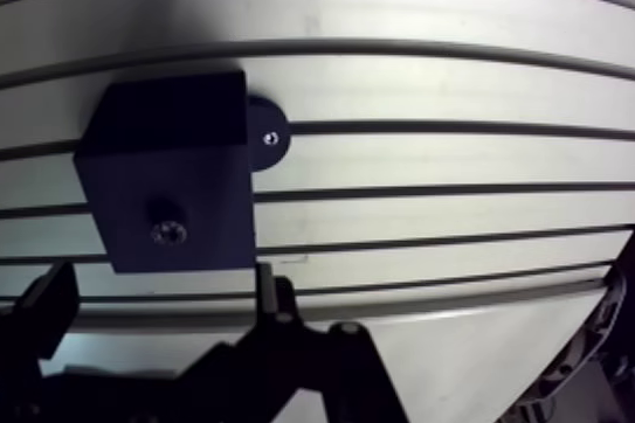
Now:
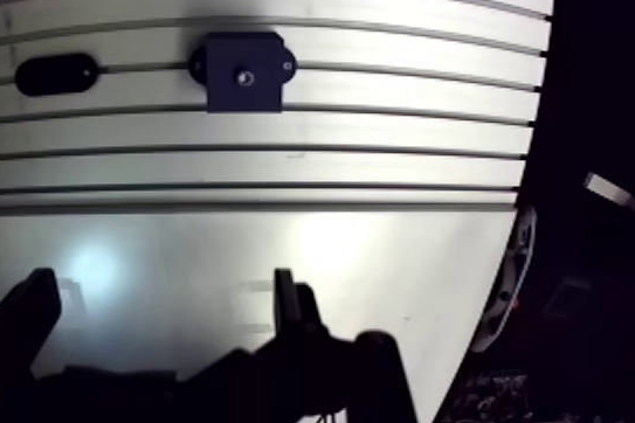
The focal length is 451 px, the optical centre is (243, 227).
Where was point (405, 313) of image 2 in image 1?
[441, 394]
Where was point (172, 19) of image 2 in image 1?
[44, 65]
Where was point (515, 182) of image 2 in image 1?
[611, 255]
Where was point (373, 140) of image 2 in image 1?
[421, 232]
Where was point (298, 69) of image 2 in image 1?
[295, 136]
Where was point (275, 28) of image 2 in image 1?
[247, 65]
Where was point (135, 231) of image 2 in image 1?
[75, 346]
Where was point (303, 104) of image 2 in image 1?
[306, 191]
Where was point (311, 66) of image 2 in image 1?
[319, 127]
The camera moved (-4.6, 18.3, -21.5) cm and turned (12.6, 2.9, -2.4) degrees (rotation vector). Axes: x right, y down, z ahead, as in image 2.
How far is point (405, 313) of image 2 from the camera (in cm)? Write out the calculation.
Match in image 1: (441, 394)
Lens distortion: too large to triangulate
Depth by eye ≈ 65.2 cm
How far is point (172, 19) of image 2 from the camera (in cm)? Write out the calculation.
Match in image 1: (44, 65)
Lens distortion: too large to triangulate
Depth by eye ≈ 45.3 cm
